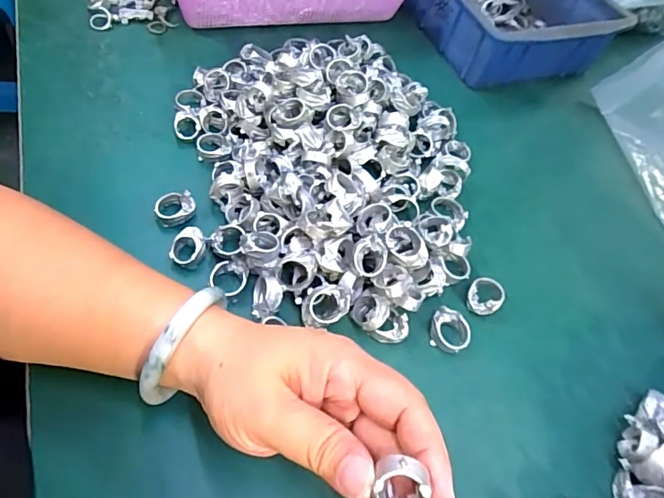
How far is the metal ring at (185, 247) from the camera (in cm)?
34.1
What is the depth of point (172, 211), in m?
0.356
